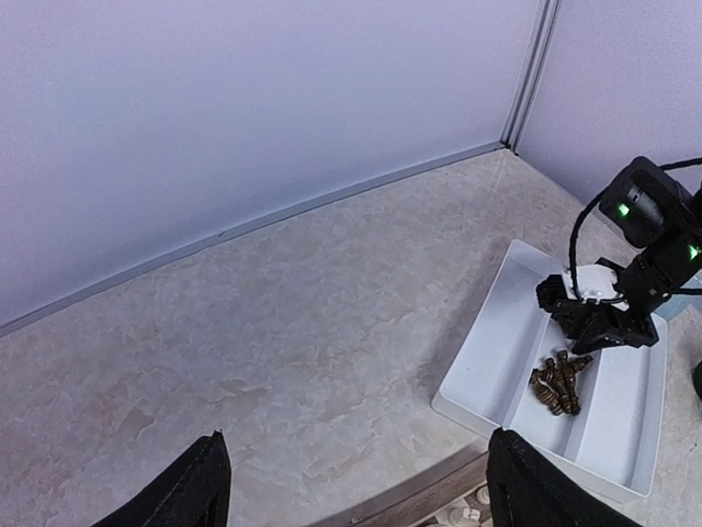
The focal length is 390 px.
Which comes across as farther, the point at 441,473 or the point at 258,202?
the point at 258,202

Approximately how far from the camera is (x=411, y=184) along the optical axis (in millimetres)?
620

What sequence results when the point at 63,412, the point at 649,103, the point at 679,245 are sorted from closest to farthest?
the point at 679,245 < the point at 63,412 < the point at 649,103

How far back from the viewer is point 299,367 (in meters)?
0.390

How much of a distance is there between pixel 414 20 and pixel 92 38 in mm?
411

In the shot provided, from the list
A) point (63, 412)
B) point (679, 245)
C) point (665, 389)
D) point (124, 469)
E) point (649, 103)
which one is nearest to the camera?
point (679, 245)

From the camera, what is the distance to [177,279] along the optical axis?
454mm

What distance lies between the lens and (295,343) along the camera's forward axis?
0.410 m

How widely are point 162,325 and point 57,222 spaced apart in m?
0.185

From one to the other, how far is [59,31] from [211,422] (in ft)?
1.339

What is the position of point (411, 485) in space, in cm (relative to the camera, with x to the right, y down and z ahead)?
(5.5, 20.2, 31.3)

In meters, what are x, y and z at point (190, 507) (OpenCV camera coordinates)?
(-0.036, 0.054, 0.069)

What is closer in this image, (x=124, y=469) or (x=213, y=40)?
(x=124, y=469)

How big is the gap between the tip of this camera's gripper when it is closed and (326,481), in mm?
263

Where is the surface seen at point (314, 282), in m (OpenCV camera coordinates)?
(-0.046, 0.022, 0.468)

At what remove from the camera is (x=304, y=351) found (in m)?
0.403

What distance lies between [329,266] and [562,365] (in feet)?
1.016

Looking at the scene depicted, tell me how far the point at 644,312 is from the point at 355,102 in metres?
0.457

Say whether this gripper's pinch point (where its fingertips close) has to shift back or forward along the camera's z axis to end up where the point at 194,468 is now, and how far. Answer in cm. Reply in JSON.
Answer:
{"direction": "back", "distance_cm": 2.0}

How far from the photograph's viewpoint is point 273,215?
561 mm

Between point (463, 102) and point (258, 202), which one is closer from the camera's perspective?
point (258, 202)

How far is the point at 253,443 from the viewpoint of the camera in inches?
13.01

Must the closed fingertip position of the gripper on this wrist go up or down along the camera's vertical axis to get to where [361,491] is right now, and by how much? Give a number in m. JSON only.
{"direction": "down", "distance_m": 0.153}

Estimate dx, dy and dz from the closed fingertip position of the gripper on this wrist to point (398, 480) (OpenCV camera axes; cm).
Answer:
(4.1, 14.7, 22.2)

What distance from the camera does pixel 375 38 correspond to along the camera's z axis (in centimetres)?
46.0

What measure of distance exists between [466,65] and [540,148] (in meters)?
0.291

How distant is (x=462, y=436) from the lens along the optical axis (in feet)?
1.144
